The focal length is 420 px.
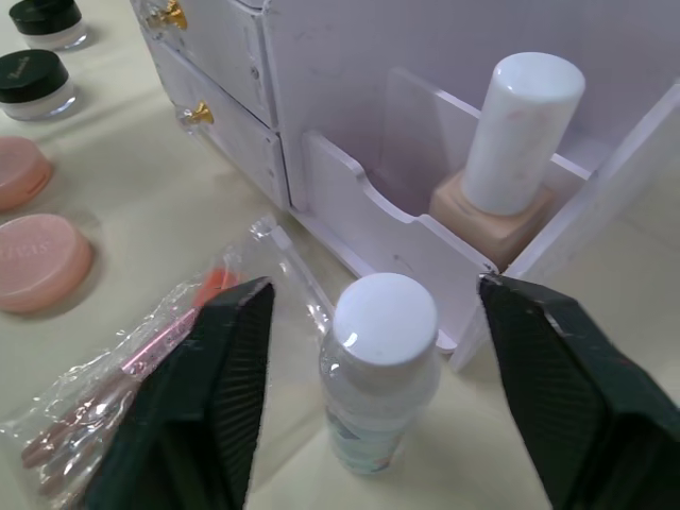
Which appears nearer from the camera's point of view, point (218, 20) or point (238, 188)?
point (218, 20)

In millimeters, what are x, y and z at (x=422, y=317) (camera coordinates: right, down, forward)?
(17, 13, 84)

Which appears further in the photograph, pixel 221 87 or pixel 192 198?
pixel 192 198

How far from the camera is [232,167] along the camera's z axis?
10.38 inches

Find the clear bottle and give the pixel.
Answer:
[380, 368]

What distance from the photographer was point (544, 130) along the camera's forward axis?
0.110 m

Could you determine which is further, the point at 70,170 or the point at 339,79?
the point at 70,170

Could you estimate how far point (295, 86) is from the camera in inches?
6.55

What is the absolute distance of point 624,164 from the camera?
4.99 inches

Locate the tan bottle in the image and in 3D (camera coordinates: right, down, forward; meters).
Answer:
(508, 180), at (0.051, -0.022, 0.125)

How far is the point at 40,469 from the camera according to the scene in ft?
0.532

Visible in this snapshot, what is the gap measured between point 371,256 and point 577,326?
0.127 metres

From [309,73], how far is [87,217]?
0.163 metres

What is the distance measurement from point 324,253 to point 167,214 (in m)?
0.097

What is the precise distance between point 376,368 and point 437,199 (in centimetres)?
8.6

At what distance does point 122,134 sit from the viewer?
0.285 m

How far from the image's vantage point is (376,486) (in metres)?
0.156

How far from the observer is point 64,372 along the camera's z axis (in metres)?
0.185

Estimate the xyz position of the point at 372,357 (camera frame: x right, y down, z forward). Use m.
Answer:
(0.007, 0.021, 0.083)
